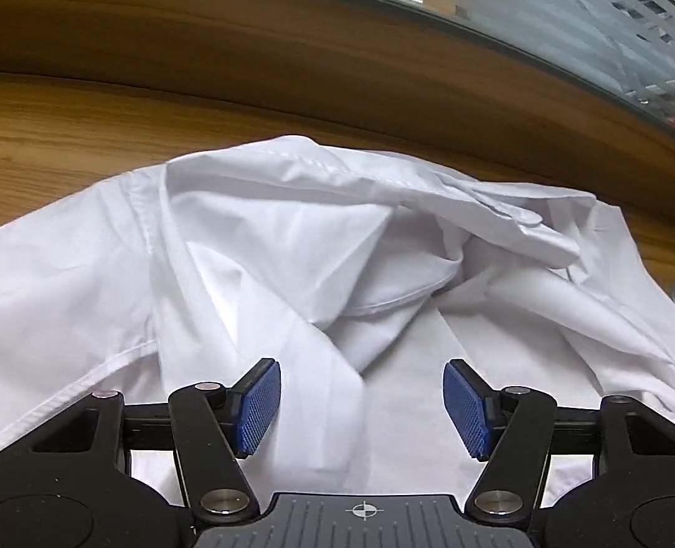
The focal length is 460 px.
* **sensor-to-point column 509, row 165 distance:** 52.6 centimeters
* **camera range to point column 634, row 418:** 8.6 centimeters
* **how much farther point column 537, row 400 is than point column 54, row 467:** 3.7 centimeters
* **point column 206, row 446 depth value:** 8.5 centimeters
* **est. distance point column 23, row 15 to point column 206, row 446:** 43.8 centimeters
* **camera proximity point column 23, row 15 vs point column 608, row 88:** Point column 23, row 15
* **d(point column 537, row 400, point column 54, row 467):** 10.8 centimeters
